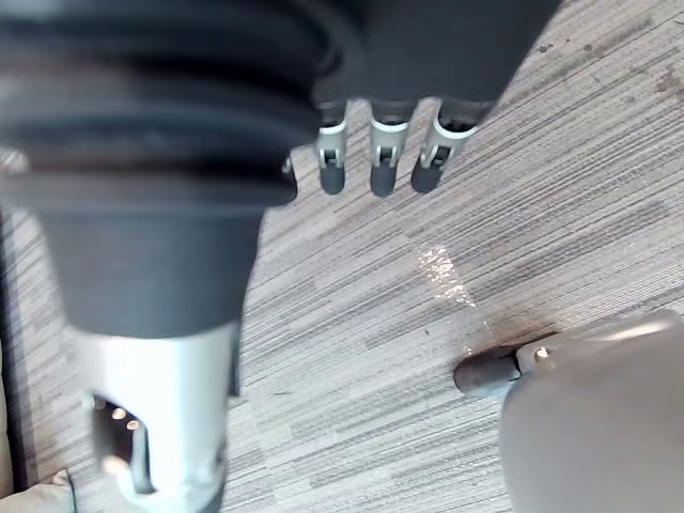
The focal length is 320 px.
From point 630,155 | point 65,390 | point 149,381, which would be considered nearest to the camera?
point 149,381

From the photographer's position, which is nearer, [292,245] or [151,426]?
[151,426]

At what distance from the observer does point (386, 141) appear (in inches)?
5.91

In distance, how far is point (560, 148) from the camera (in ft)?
1.697

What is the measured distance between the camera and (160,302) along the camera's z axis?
2.78 inches

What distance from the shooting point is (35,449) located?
3.167 ft

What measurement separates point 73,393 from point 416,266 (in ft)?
3.389

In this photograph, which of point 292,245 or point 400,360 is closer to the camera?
point 400,360

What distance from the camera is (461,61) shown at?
0.196 feet

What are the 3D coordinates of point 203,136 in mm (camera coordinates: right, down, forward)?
(-19, -19, 48)

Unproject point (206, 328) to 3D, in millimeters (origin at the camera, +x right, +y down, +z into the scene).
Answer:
(-33, 16, 85)

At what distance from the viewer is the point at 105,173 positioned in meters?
0.053

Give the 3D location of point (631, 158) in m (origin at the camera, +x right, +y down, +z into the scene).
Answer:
(0.451, -0.164, 0.480)

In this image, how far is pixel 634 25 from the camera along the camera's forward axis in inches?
19.43

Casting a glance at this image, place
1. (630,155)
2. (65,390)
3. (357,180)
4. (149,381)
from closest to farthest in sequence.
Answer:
1. (149,381)
2. (630,155)
3. (357,180)
4. (65,390)

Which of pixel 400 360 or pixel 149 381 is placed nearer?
pixel 149 381

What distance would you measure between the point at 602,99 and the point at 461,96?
0.629 m

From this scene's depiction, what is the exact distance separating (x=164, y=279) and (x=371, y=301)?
569mm

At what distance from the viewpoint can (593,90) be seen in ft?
1.664

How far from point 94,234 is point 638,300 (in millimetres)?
638

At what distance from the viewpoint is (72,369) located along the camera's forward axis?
946 millimetres

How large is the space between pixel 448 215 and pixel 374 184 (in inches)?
16.68

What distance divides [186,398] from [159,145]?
0.086 meters
